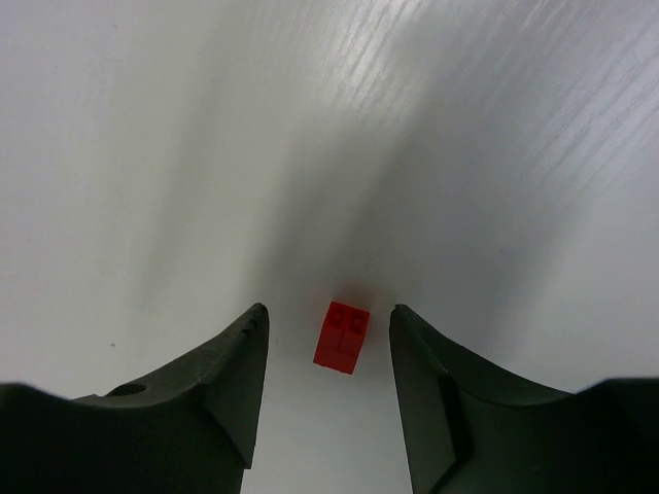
Operator: Please report the distance between the lens and pixel (615, 205). Reply in plain English.
Robot: The depth at pixel (615, 205) is 4.8 in.
Operator: Please report the distance between the lens and pixel (474, 242). Reply in plain English.
Robot: The depth at pixel (474, 242) is 5.3 in.
Operator: Please report the distance between the lens and pixel (629, 286). Reply in plain English.
Robot: The depth at pixel (629, 286) is 5.2 in.
Operator: Please report the distance between the lens and pixel (262, 442). Reply in plain English.
Robot: The depth at pixel (262, 442) is 7.9 in.
Operator: Please report the distance between the lens and pixel (626, 120). Reply in plain English.
Robot: The depth at pixel (626, 120) is 4.4 in.
Operator: Please report the distance between the lens and pixel (467, 363). Reply in plain English.
Robot: The depth at pixel (467, 363) is 3.5 in.
